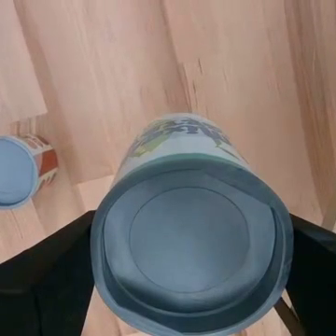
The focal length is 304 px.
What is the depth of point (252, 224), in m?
0.095
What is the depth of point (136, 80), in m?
0.302
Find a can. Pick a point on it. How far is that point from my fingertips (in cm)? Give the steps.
Where the fingertips would meet: pixel (190, 222), depth ≈ 10.9 cm
Can: pixel (185, 248), depth ≈ 10.0 cm
Ahead = object depth - fingertip depth = 10.0 - 10.9 = -0.9 cm
Right of the fingertips ≈ -0.3 cm
Down from the fingertips ≈ 0.7 cm
Straight-line distance = √(ahead² + right² + down²) = √((-0.9)² + (-0.3)² + 0.7²) = 1.2 cm
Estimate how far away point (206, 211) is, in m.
0.096
